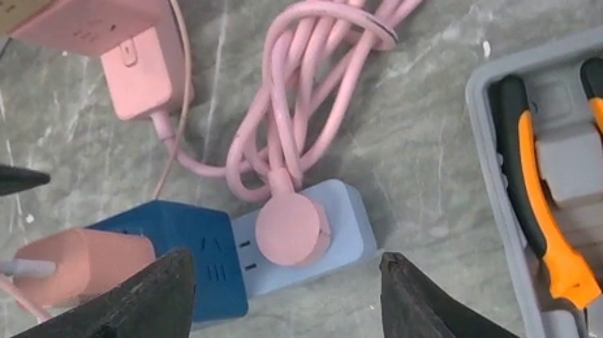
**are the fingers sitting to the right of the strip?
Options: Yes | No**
No

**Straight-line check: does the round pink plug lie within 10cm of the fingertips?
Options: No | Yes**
No

